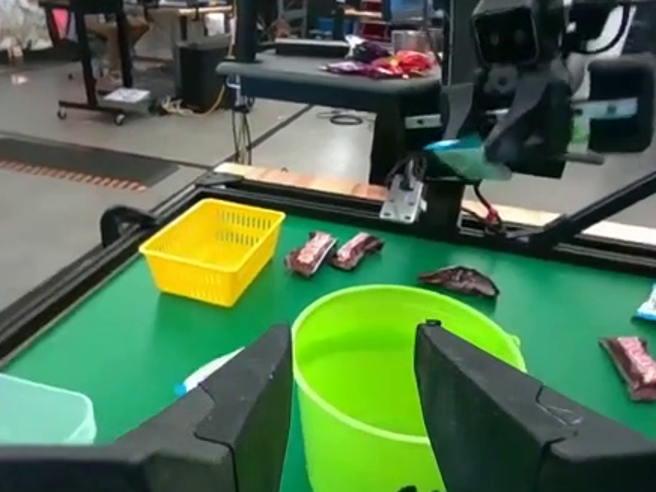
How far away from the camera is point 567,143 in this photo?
34.7 cm

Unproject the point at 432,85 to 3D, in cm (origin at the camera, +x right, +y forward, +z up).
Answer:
(8.5, 40.6, 13.2)

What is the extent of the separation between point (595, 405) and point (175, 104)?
4614 mm

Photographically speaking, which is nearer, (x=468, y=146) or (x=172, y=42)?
(x=468, y=146)

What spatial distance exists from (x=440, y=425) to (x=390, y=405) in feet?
1.04

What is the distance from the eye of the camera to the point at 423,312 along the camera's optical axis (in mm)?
368

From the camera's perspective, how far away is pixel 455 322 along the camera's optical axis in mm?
357

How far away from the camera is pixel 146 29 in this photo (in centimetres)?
470.9

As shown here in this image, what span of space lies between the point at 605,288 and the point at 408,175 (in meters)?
0.34

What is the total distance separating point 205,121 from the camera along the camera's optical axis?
4253mm

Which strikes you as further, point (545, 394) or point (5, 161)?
point (5, 161)

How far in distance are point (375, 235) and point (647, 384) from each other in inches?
14.40

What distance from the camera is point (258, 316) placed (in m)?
0.51

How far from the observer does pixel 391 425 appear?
384mm

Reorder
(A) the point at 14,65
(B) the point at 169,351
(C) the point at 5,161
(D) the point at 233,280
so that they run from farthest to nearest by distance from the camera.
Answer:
(A) the point at 14,65
(C) the point at 5,161
(D) the point at 233,280
(B) the point at 169,351

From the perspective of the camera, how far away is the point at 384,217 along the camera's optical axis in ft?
2.34

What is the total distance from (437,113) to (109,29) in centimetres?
495.0

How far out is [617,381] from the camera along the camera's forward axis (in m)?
0.47

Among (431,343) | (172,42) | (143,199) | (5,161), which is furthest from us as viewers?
(172,42)

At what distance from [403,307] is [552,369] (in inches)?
8.02

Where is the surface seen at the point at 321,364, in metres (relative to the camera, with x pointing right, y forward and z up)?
(-0.005, 0.356, -0.087)

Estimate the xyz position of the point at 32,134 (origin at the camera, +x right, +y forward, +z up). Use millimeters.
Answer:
(-2262, 3643, 851)
